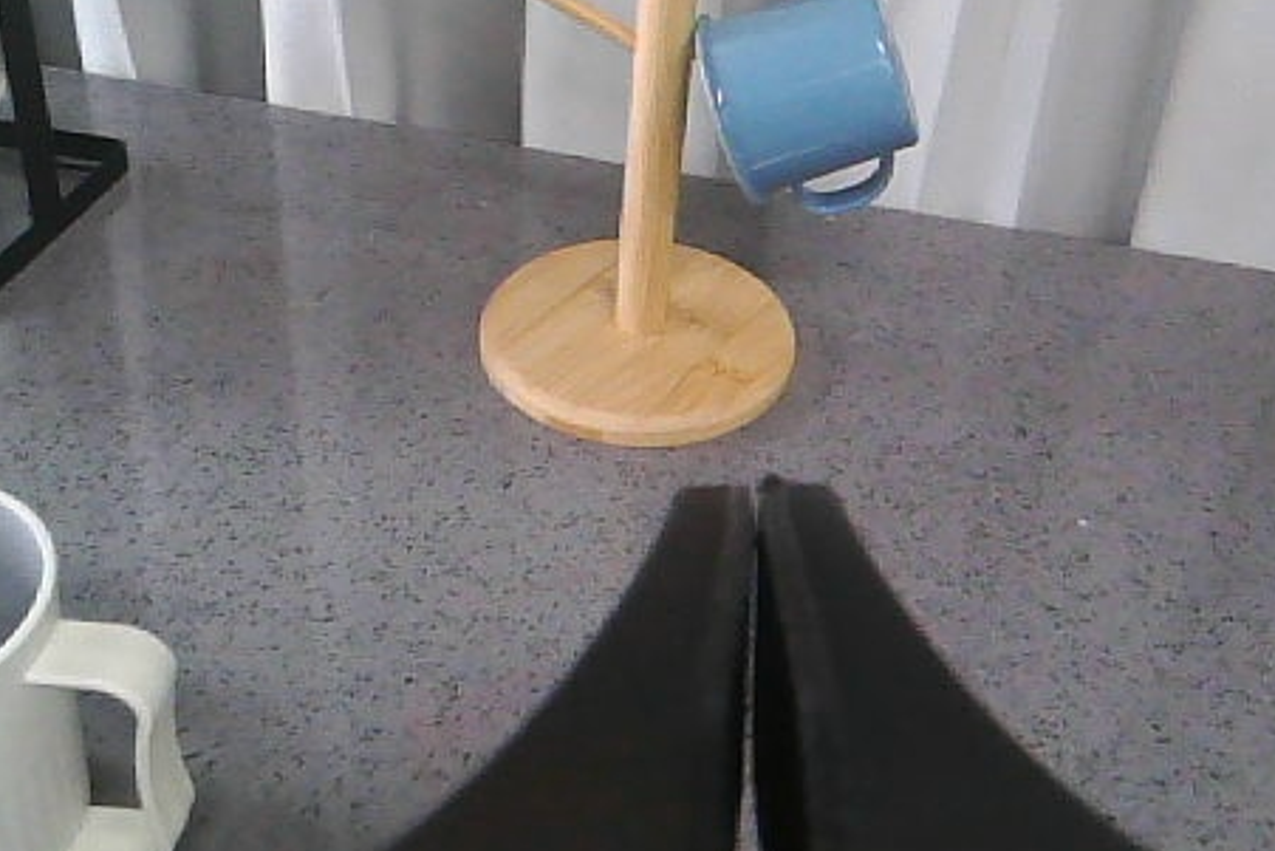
Prompt: How much jaw opening does the cup at <804, 77> require (metres)? No need to be exact. Just the number.
Response: 0.07

Prompt: Find the distance between the cup at <804, 77> and the camera. Measure in metres. No need to be exact. Just the number.
Response: 0.49

